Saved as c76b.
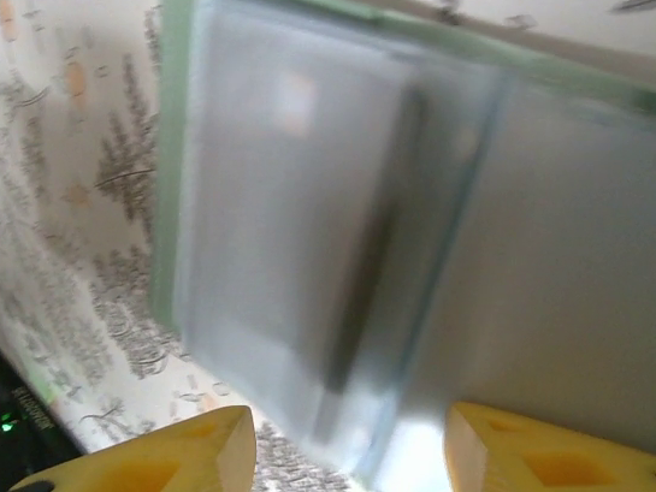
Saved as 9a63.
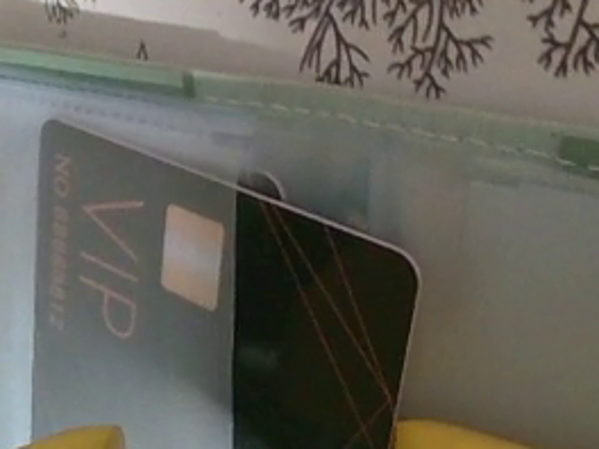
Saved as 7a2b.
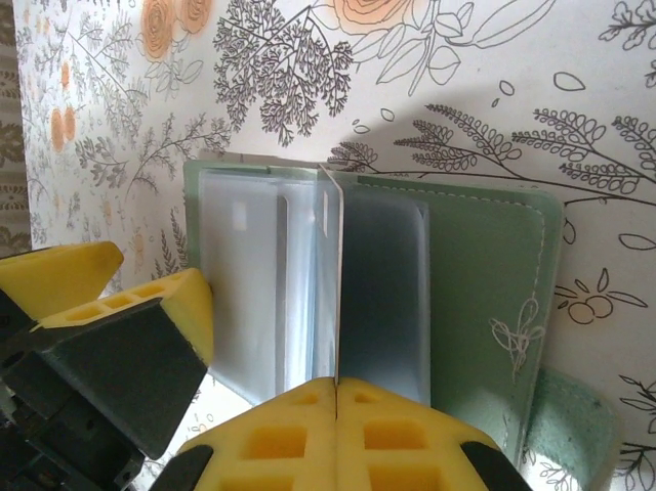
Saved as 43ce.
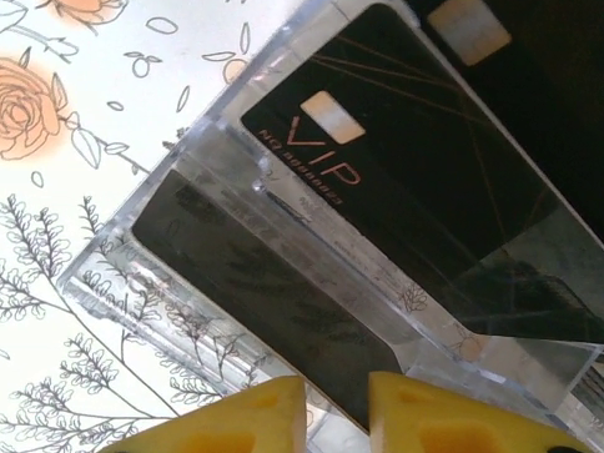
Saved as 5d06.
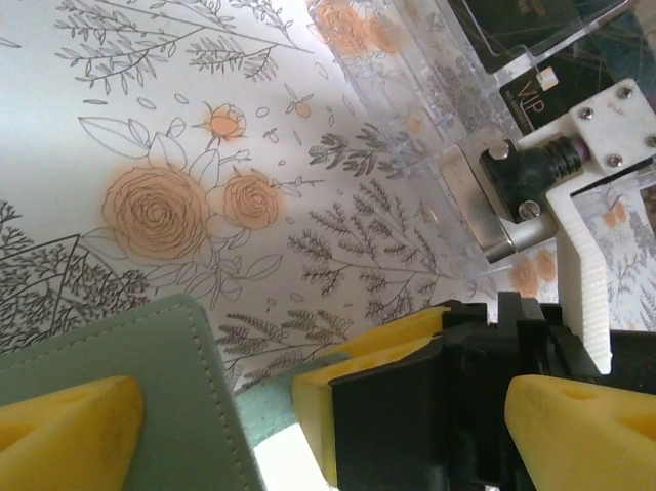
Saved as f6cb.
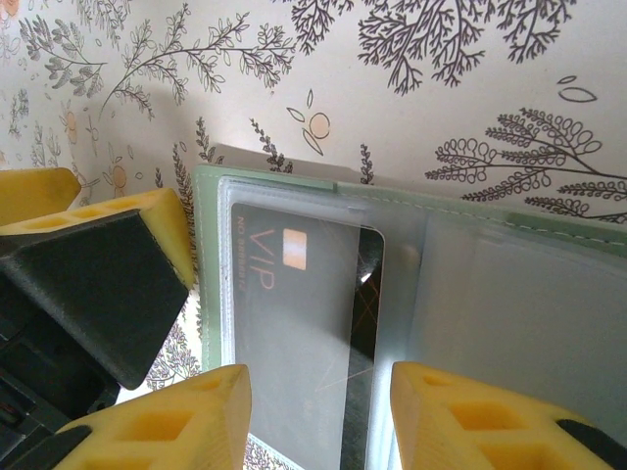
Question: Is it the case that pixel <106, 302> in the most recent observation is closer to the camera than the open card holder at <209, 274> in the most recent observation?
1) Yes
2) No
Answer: 1) Yes

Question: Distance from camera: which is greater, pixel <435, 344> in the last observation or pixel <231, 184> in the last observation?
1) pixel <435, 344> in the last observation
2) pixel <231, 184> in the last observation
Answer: 2) pixel <231, 184> in the last observation

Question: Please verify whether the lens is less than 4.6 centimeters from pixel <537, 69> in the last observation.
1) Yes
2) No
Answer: 2) No

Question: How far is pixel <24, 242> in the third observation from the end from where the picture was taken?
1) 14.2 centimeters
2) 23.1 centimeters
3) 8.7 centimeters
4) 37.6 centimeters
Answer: 1) 14.2 centimeters

